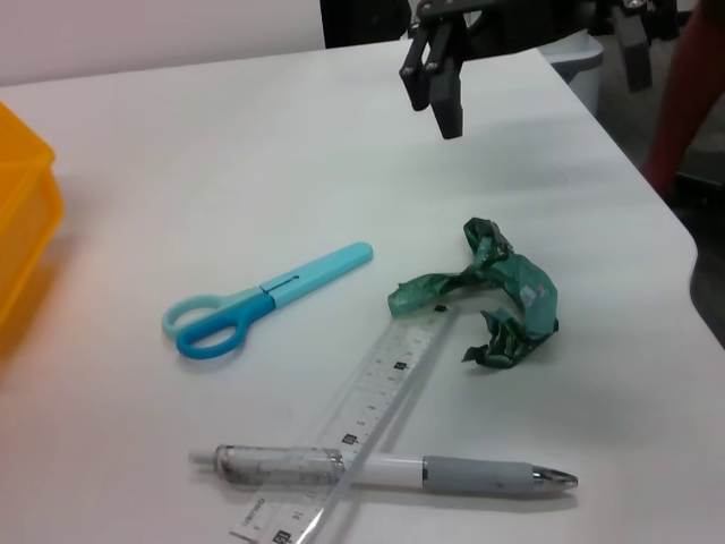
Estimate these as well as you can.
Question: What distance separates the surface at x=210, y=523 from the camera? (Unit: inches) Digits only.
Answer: 10.4

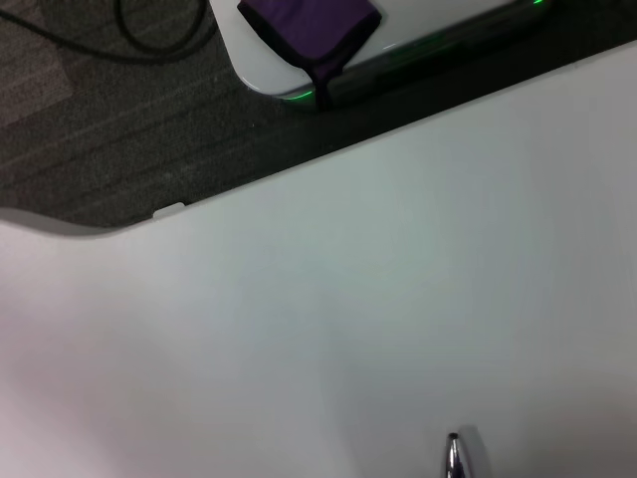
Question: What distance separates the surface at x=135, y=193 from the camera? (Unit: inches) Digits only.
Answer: 41.3

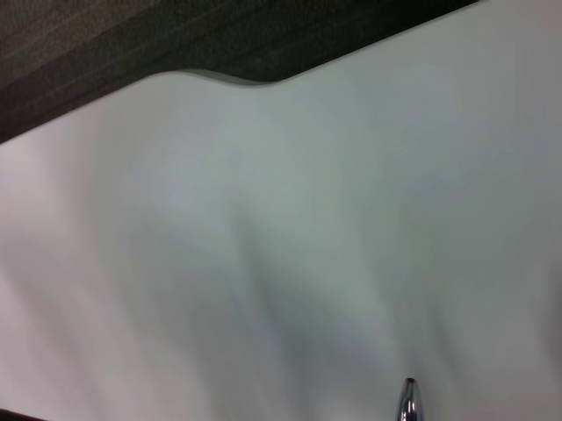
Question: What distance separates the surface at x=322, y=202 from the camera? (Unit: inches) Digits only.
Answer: 9.8

